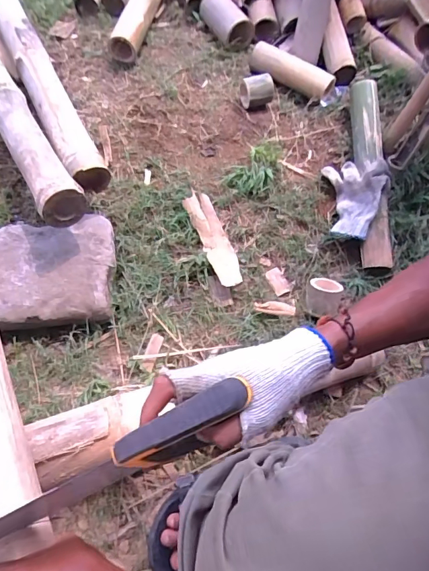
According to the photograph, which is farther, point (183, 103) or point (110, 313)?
point (183, 103)

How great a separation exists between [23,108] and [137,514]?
686 millimetres

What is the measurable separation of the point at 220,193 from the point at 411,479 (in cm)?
70.5

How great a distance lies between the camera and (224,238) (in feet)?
2.65

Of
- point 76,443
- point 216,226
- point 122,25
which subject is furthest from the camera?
point 122,25

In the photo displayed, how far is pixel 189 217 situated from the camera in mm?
818

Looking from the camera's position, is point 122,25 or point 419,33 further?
point 122,25

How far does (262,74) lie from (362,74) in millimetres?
263

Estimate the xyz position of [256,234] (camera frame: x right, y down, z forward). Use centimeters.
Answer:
(8.5, -10.4, 84.9)

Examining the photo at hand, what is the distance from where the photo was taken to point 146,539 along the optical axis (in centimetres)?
59.4

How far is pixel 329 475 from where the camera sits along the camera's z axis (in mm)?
220

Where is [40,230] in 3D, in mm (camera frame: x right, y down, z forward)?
(-309, -97, 747)

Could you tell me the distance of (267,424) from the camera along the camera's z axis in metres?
0.34

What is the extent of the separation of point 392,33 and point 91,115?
73.1 cm

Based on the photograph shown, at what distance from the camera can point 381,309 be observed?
1.349 ft

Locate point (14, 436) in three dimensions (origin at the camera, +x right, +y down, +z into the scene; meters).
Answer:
(-0.223, 0.168, 0.469)

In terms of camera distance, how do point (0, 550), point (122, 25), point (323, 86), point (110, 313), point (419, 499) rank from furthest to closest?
point (122, 25) → point (323, 86) → point (110, 313) → point (0, 550) → point (419, 499)

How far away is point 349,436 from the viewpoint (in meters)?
0.25

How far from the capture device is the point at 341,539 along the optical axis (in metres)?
0.18

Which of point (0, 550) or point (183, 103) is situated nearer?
point (0, 550)

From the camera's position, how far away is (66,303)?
70.5cm

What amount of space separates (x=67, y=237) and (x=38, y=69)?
36.4 cm

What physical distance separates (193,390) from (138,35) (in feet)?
3.00
